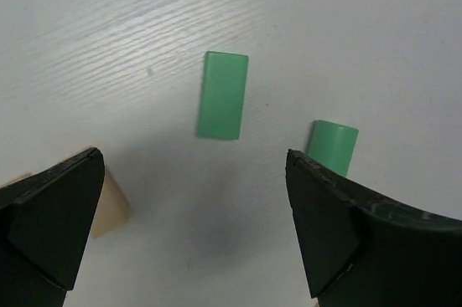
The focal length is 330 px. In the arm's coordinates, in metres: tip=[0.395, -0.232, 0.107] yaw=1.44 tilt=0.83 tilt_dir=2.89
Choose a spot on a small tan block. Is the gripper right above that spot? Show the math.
Small tan block: at (113, 211)
Where the gripper would land: (181, 135)
Gap right in the picture ≈ -0.049 m
Gap up in the picture ≈ -0.052 m
Picture right, in the arm's axes = (cos(yaw), sin(yaw)) = (cos(1.44), sin(1.44)) = (0.130, 0.991)
Picture up, in the arm's axes = (-sin(yaw), cos(yaw)) = (-0.991, 0.130)
Move = gap right * picture right + gap up * picture up = -0.049 * (0.130, 0.991) + (-0.052) * (-0.991, 0.130) = (0.045, -0.055) m
Goal = tip + move = (0.395, -0.232) + (0.045, -0.055) = (0.440, -0.287) m
Distance to move = sqrt(0.045^2 + (-0.055)^2) = 0.071 m
Lined up (within 0.02 m)? 0.071 >= 0.02, so no
